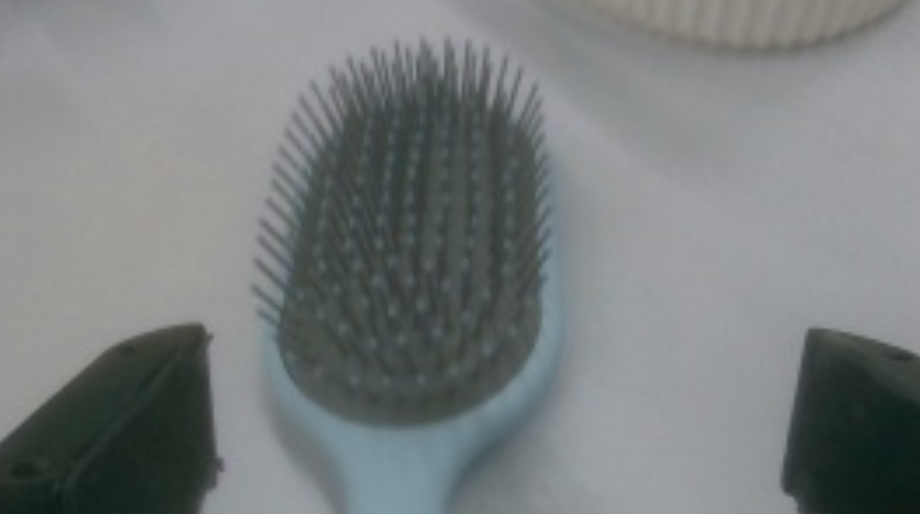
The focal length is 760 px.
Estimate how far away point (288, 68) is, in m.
0.27
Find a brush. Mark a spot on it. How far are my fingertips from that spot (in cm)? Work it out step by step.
Where the fingertips would meet: at (489, 358), depth: about 11.2 cm
Brush: at (407, 288), depth: about 17.4 cm
Ahead = object depth - fingertip depth = 17.4 - 11.2 = 6.2 cm
Right of the fingertips: about -1.4 cm
Down from the fingertips: about -1.2 cm
Total distance = sqrt(ahead^2 + right^2 + down^2) = sqrt(6.2^2 + (-1.4)^2 + (-1.2)^2) = 6.5 cm
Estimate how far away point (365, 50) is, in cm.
27.5
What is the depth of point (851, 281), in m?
0.19
